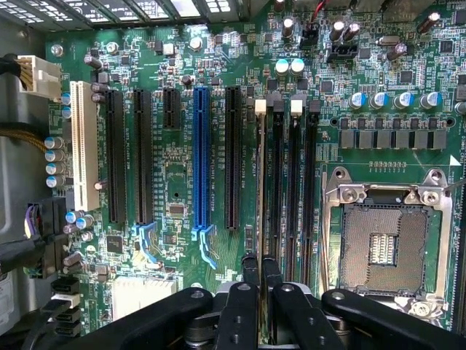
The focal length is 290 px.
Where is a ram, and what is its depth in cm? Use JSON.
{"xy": [261, 183], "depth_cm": 18.3}
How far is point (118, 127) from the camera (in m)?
0.19
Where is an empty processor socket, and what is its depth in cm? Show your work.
Location: (382, 244)
Opposite edges: (382, 293), (387, 205)
Span in pixels = sqrt((387 - 382)^2 + (293 - 205)^2) = 88 px
Actual span: about 5.7 cm
Distance from the camera = focal length * actual span / span in pixels = 290 * 5.7 / 88 = 18.8 cm
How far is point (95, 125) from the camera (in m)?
0.20
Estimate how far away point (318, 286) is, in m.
0.19
